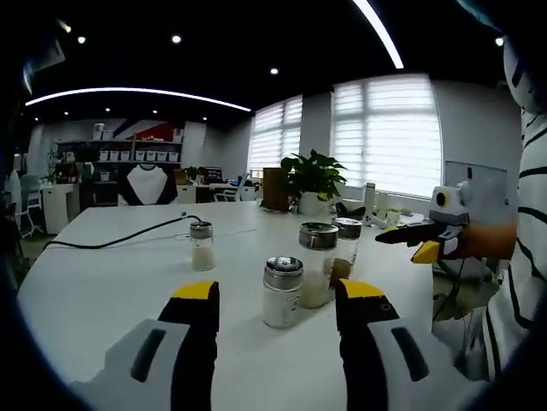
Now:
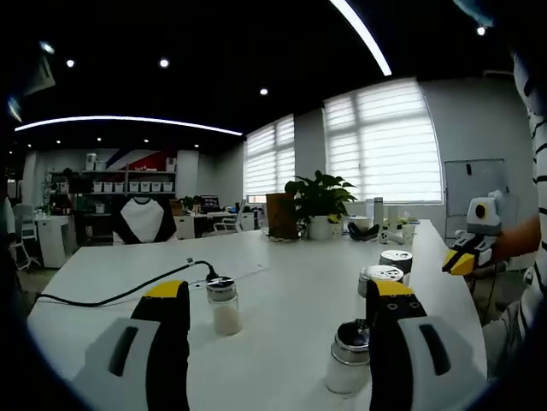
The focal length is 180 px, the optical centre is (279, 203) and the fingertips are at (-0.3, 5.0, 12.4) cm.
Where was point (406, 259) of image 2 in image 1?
[354, 225]
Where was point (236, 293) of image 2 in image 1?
[212, 234]
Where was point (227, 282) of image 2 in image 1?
[206, 224]
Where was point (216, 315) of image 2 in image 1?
[194, 251]
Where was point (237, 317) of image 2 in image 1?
[211, 256]
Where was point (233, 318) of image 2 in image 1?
[208, 257]
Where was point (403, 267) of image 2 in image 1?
[351, 231]
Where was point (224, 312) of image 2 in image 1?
[200, 248]
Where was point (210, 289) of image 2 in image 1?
[191, 228]
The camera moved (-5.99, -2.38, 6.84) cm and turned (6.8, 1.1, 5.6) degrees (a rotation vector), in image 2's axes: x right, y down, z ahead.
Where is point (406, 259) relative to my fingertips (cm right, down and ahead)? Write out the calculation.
Same point in image 1: (354, 225)
Lens distortion: too large to triangulate
Estimated depth ≈ 19.5 cm
Right of the camera ≈ 17.6 cm
Down from the camera ≈ 7.8 cm
Offset = (right, down, depth) - fingertips = (17.6, 7.8, 19.5) - (-0.3, 5.0, 12.4) = (17.9, 2.8, 7.1) cm
If I closed now, would that point be between the fingertips? no
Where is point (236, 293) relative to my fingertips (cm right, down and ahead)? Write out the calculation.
Same point in image 1: (212, 234)
Lens distortion: too large to triangulate
Estimated depth ≈ 23.4 cm
Right of the camera ≈ -6.3 cm
Down from the camera ≈ 13.0 cm
Offset = (right, down, depth) - fingertips = (-6.3, 13.0, 23.4) - (-0.3, 5.0, 12.4) = (-6.0, 8.0, 11.0) cm
If I closed now, would that point be between the fingertips? no
